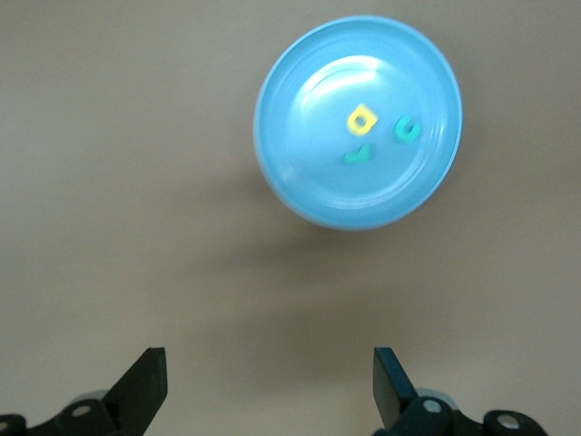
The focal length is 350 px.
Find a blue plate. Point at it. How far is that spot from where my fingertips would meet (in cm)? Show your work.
Where the fingertips would meet: pixel (271, 355), depth ~ 16.4 cm
Blue plate: pixel (300, 182), depth ~ 36.6 cm
Forward = object depth - fingertip depth = 36.6 - 16.4 = 20.2 cm
Right of the fingertips ~ 1.7 cm
Down from the fingertips ~ -10.4 cm
Total distance = sqrt(forward**2 + right**2 + down**2) = sqrt(20.2**2 + 1.7**2 + (-10.4)**2) = 22.8 cm
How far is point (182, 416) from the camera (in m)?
0.484
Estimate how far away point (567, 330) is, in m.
0.422
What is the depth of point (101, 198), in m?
0.392
